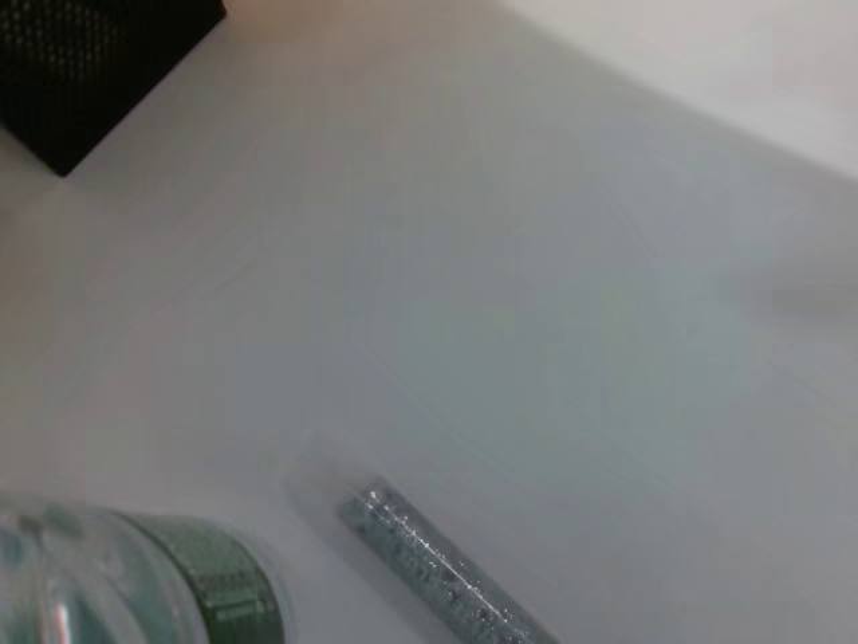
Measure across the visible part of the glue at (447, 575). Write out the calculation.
Physical span ≈ 1.5 cm
Opposite edges: (424, 601), (465, 557)
Apparent span = sqrt((465 - 424)^2 + (601 - 557)^2) = 60 px
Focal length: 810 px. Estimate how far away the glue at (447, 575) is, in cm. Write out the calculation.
Distance = focal length * physical span / apparent span = 810 * 1.5 / 60 = 20.2 cm
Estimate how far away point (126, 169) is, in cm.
23.6
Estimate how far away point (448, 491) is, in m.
0.207
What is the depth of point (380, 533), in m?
0.205
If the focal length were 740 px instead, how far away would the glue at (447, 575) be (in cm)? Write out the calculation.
Distance = focal length * physical span / apparent span = 740 * 1.5 / 60 = 18.5 cm
